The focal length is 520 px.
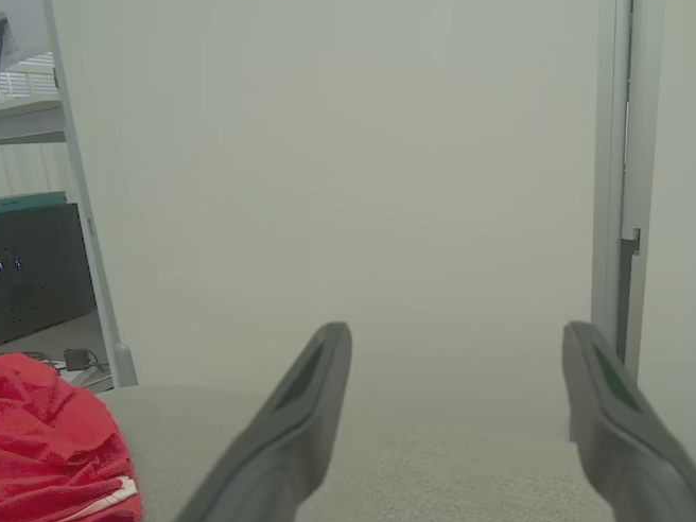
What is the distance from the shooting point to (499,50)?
2.163ft

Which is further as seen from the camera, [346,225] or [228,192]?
[228,192]

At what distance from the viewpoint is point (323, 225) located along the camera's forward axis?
860 mm

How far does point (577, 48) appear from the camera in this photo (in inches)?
23.95

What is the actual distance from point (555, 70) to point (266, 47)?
0.443 m

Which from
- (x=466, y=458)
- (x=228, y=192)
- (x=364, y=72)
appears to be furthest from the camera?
(x=228, y=192)

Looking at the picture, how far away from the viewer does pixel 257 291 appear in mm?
965

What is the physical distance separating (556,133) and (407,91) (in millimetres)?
216

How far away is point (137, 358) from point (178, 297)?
208mm

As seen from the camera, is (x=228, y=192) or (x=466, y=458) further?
(x=228, y=192)

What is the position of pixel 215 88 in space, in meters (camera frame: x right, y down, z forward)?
(-0.209, -0.278, 0.915)

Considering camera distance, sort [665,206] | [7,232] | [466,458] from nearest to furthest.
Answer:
[466,458], [665,206], [7,232]

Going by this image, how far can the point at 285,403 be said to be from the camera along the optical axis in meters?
0.086

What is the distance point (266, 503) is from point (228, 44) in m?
0.909

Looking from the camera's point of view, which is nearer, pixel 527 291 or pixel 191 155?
pixel 527 291

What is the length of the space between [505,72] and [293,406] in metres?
0.668

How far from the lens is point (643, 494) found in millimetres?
63

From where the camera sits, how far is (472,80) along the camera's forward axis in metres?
0.685

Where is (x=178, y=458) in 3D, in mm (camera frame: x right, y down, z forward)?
(-136, 162, 450)

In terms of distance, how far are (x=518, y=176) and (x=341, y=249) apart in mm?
308

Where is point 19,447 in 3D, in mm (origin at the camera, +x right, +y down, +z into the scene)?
(-235, 136, 415)

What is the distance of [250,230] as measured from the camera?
943mm

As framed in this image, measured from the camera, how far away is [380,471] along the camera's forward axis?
0.392m
